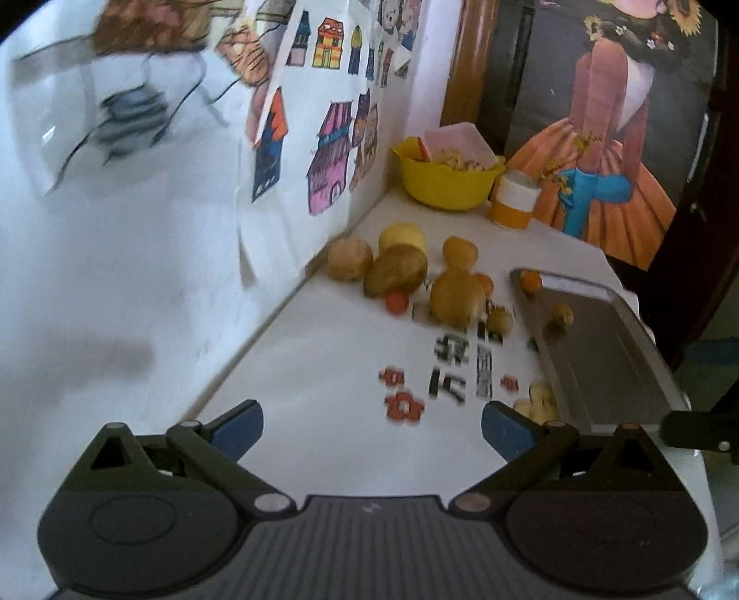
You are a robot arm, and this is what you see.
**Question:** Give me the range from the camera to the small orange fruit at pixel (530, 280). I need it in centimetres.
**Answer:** 41.2 centimetres

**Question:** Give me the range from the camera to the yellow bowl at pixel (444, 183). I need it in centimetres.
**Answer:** 53.5 centimetres

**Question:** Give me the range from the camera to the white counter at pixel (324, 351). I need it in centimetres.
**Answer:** 28.7 centimetres

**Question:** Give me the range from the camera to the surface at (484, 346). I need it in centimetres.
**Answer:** 32.4 centimetres

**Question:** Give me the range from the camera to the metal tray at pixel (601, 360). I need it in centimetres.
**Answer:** 33.1 centimetres

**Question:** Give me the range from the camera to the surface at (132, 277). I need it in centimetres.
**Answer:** 13.5 centimetres

